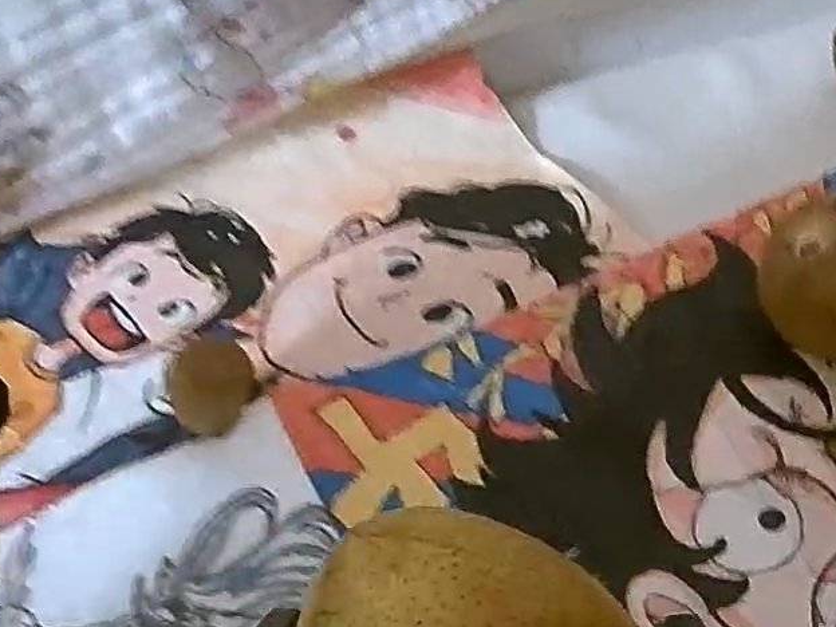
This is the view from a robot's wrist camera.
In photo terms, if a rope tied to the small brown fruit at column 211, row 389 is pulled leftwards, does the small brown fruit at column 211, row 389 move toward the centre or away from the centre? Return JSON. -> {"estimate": "away from the centre"}
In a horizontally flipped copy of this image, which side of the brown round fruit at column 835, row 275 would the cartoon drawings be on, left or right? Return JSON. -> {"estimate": "right"}
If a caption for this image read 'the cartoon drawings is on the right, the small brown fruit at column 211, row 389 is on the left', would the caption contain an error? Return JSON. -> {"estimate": "no"}
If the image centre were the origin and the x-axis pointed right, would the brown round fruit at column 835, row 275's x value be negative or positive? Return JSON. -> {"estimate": "positive"}
